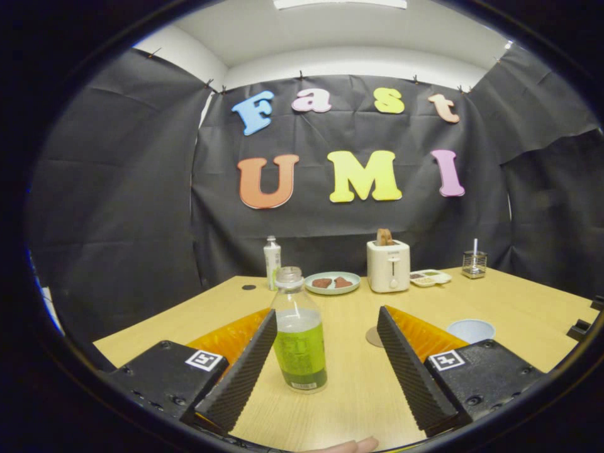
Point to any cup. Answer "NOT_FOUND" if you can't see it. (x=471, y=329)
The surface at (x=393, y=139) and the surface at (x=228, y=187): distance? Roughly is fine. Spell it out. Ninety-three centimetres
